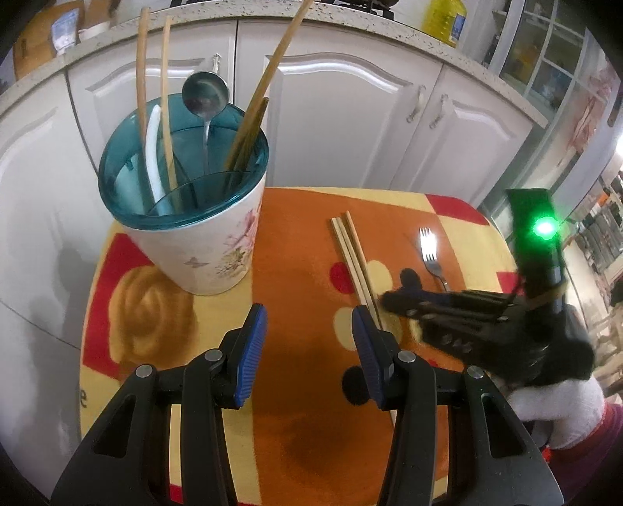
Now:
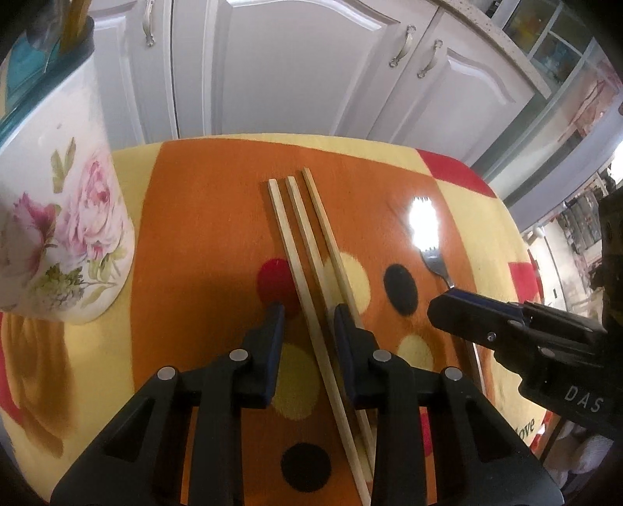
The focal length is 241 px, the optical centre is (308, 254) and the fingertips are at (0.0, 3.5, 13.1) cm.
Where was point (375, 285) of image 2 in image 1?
[396, 280]
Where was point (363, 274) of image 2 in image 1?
[388, 274]
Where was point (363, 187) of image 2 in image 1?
[389, 222]
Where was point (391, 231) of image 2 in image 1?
[406, 250]
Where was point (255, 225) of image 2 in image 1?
[325, 244]
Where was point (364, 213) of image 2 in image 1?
[389, 239]
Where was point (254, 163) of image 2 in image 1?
[321, 206]
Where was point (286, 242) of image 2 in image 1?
[345, 255]
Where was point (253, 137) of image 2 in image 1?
[318, 190]
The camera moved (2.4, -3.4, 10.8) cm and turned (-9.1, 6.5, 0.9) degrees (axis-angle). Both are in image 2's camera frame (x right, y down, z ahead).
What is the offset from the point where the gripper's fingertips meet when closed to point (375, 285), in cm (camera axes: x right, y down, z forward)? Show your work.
Match in image 1: (396, 280)
Lens distortion: small
Corrected for the turn = (396, 280) rotated by (9.1, -6.5, -0.9) degrees = (366, 240)
Disparity in y = 240 − 285 = -45 px
Pixels from centre = 240 − 254 = -14 px
Depth = (focal length × move down − pixels from centre × move ahead) ÷ disparity = (241 × (-3.4) − (-14) × 10.8) ÷ (-45) = (-819.4 − (-151.2)) ÷ (-45) = -668.2 ÷ (-45) = 14.8 cm
Right of the camera ≈ 4.3 cm
Down from the camera ≈ 2.0 cm
From the fingertips = (right, down, depth) − fingertips = (4.3, 2.0, 14.8) − (0.0, 3.5, 13.1) = (4.3, -1.5, 1.7) cm
Would closing now pinch that exact spot? no
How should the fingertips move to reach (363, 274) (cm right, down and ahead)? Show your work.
Match in image 1: (388, 274)
Lens distortion: small
Corrected for the turn = (388, 274) rotated by (9.1, -6.5, -0.9) degrees = (359, 235)
Disparity in y = 235 − 274 = -39 px
Pixels from centre = 235 − 254 = -19 px
Depth = (focal length × move down − pixels from centre × move ahead) ÷ disparity = (241 × (-3.4) − (-19) × 10.8) ÷ (-39) = (-819.4 − (-205.2)) ÷ (-39) = -614.2 ÷ (-39) = 15.7 cm
Right of the camera = (x − centre x) × depth ÷ focal length = (363 − 308) × 15.7 ÷ 241 = 3.6 cm
Down from the camera = (y − centre y) × depth ÷ focal length = (274 − 254) × 15.7 ÷ 241 = 1.3 cm
From the fingertips = (right, down, depth) − fingertips = (3.6, 1.3, 15.7) − (0.0, 3.5, 13.1) = (3.6, -2.2, 2.6) cm
Would closing now pinch that exact spot? no
